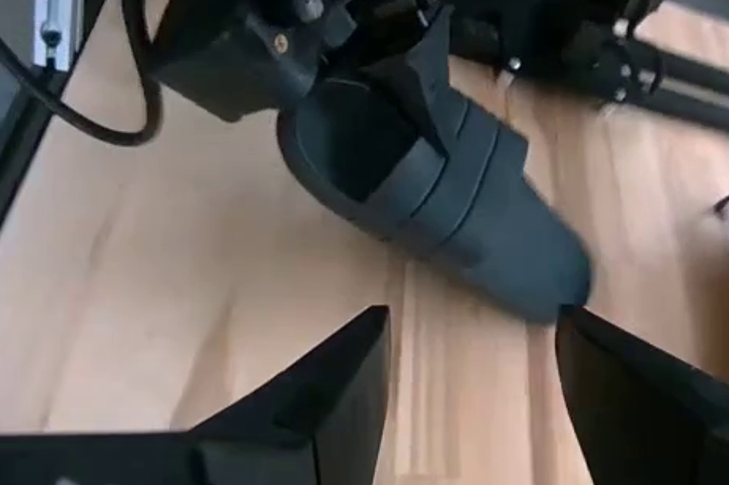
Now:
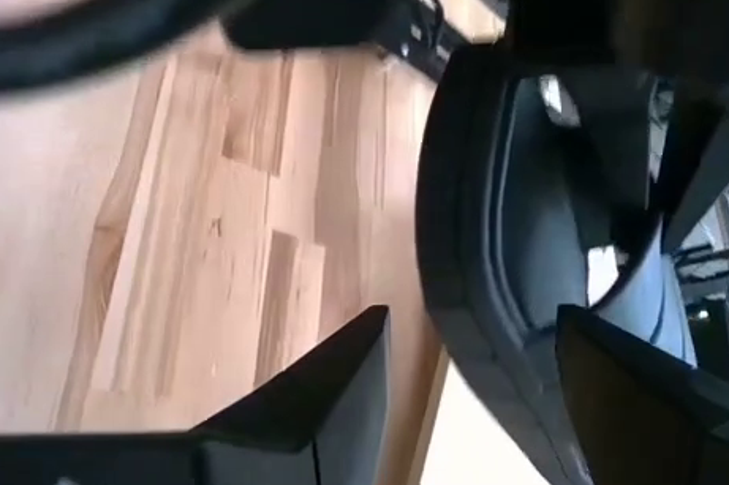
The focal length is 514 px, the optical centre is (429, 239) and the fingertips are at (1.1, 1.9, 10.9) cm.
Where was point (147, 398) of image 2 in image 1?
[441, 480]
